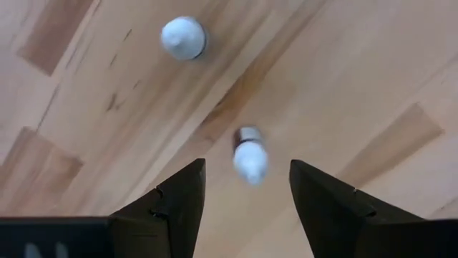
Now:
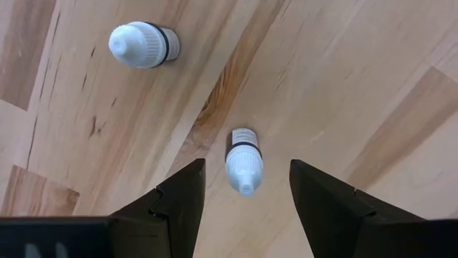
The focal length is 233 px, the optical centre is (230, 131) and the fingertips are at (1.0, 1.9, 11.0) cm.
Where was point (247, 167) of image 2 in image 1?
[255, 160]
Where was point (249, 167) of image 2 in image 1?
[256, 160]
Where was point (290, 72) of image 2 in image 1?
[304, 81]
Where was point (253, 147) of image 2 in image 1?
[260, 144]
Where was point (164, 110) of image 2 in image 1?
[182, 100]
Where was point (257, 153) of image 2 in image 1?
[264, 149]
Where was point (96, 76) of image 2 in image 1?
[126, 57]
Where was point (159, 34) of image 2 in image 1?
[203, 33]
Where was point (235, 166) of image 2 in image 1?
[242, 159]
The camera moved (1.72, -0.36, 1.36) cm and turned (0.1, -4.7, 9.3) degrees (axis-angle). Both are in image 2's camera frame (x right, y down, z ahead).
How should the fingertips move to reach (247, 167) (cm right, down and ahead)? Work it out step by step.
Same point in image 1: (255, 160)
Lens distortion: small
Corrected for the turn = (255, 160) rotated by (-0.1, 4.7, -9.3) degrees = (279, 155)
Disparity in x = 279 - 247 = 32 px
Pixels from centre = 279 - 230 = 49 px
Depth = (focal length · move right - pixels from centre · move ahead) / disparity = (233 · 1.72 - 49 · 1.36) / 32 = (400.76 - 66.64) / 32 = 334.12 / 32 = 10.4 cm
Right of the camera = (x - centre x) · depth / focal length = (247 - 230) · 10.4 / 233 = 0.8 cm
Down from the camera = (y - centre y) · depth / focal length = (167 - 131) · 10.4 / 233 = 1.6 cm
From the fingertips = (right, down, depth) - fingertips = (0.8, 1.6, 10.4) - (1.0, 1.9, 11.0) = (-0.2, -0.3, -0.6) cm
Would closing now pinch that exact spot? yes
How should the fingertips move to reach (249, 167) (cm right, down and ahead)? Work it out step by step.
Same point in image 1: (256, 160)
Lens distortion: small
Corrected for the turn = (256, 160) rotated by (-0.1, 4.7, -9.3) degrees = (280, 155)
Disparity in x = 280 - 249 = 31 px
Pixels from centre = 280 - 230 = 50 px
Depth = (focal length · move right - pixels from centre · move ahead) / disparity = (233 · 1.72 - 50 · 1.36) / 31 = (400.76 - 68) / 31 = 332.76 / 31 = 10.7 cm
Right of the camera = (x - centre x) · depth / focal length = (249 - 230) · 10.7 / 233 = 0.9 cm
Down from the camera = (y - centre y) · depth / focal length = (167 - 131) · 10.7 / 233 = 1.7 cm
From the fingertips = (right, down, depth) - fingertips = (0.9, 1.7, 10.7) - (1.0, 1.9, 11.0) = (-0.1, -0.2, -0.3) cm
Would closing now pinch that exact spot? yes
